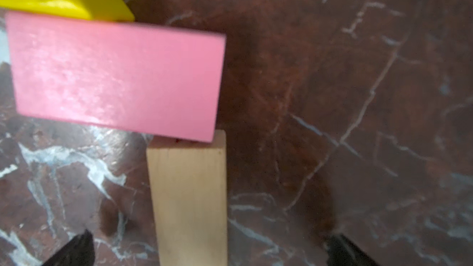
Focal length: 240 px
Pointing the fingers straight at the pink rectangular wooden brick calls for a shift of 2.4 centimetres left and 6.4 centimetres up.
